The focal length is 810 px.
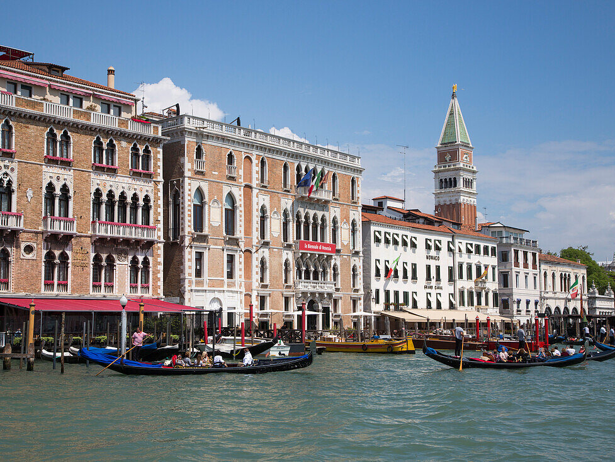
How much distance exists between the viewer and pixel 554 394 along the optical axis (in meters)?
24.4

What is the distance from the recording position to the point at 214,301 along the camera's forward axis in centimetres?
4056

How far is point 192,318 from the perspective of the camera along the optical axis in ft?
111

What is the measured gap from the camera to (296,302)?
45.4 meters

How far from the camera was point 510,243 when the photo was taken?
219 ft

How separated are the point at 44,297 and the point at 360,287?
73.8 feet

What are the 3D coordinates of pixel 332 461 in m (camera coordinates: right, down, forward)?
(0.44, 4.16, 14.56)

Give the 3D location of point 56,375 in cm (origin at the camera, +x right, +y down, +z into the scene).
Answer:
(-794, 457, 2547)

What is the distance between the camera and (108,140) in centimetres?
3603

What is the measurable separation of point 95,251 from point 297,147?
50.4ft

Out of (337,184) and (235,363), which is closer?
(235,363)

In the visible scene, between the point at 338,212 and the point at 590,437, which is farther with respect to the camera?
the point at 338,212

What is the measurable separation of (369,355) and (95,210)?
14632 mm

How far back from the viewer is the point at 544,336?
57.2 meters

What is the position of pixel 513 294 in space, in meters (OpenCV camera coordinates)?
(16.97, 5.18, 66.56)

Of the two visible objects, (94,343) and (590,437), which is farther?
(94,343)

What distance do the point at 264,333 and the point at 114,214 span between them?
9.87 meters

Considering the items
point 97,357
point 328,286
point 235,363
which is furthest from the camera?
point 328,286

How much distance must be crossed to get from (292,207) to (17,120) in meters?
17.1

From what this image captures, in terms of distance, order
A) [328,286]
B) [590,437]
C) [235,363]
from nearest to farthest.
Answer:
1. [590,437]
2. [235,363]
3. [328,286]

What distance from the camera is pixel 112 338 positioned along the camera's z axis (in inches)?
1318

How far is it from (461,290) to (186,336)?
30.4 m

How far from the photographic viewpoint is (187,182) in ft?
130
